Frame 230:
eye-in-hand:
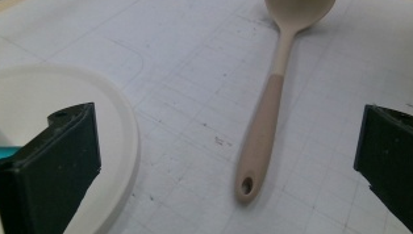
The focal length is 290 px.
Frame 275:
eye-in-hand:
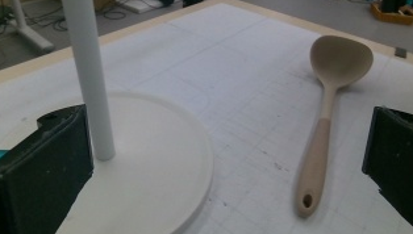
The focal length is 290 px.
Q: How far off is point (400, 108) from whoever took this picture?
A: Estimated at 0.401 m.
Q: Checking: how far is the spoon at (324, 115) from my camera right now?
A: Depth: 0.359 m.
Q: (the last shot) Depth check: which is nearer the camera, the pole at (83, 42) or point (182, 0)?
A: The pole at (83, 42) is the nearer one.
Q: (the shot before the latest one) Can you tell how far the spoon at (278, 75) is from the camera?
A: 0.284 m from the camera.
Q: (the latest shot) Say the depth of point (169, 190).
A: That's 0.252 m.
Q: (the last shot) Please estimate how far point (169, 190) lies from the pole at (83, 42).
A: I get 0.140 m.
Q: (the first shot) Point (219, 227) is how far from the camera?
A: Around 0.205 m.
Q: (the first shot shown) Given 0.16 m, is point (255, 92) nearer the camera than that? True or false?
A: False
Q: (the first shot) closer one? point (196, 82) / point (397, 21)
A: I'd say point (196, 82).
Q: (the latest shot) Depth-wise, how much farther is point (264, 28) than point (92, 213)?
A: I'd say 0.351 m.
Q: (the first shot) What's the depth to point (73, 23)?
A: Roughly 0.349 m from the viewpoint.
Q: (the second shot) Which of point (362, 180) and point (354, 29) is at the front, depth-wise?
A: I'd say point (362, 180).
